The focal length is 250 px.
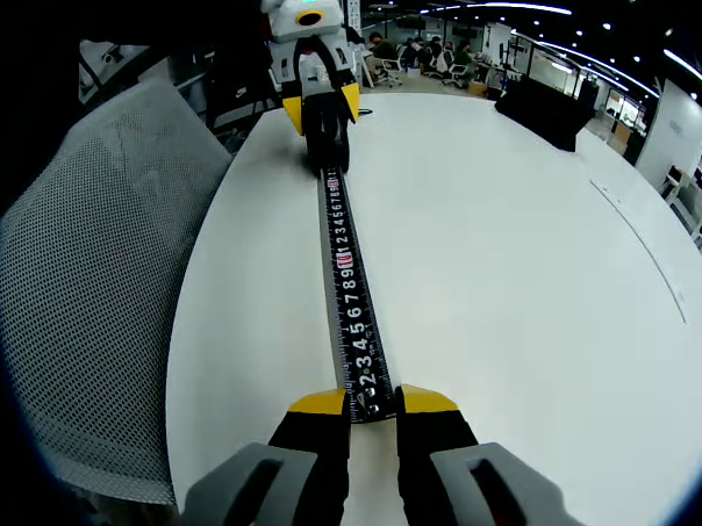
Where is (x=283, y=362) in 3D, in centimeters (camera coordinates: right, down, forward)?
(-4.2, 6.0, 13.6)

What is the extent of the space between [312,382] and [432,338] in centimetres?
7.6

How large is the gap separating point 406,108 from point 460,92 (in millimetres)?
4355

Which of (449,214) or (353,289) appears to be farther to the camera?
(449,214)

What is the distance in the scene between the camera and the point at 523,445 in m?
0.09

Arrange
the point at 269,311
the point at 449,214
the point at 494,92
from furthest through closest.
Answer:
the point at 494,92, the point at 449,214, the point at 269,311

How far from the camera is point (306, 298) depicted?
0.16 metres

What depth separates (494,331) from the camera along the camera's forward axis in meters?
0.14

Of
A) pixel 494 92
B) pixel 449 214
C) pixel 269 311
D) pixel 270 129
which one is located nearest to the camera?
pixel 269 311

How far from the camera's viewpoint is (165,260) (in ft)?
0.65

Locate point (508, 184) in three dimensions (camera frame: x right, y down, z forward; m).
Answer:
(0.184, -0.096, 0.238)

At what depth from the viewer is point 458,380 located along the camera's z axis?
120mm

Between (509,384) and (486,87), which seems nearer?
(509,384)

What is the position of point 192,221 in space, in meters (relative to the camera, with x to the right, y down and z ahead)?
(-0.189, -0.051, 0.247)

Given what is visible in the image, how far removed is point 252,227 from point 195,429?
177mm

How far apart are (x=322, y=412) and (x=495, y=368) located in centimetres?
10.6

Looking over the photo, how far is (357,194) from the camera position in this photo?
9.19 inches

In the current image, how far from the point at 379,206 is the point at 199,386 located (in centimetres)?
20.6

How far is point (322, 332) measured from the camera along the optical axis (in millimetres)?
147

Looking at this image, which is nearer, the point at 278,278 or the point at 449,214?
the point at 278,278

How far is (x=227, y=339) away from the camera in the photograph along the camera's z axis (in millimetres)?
148

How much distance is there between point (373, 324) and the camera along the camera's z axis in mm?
133

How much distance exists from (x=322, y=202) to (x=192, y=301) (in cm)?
14.2
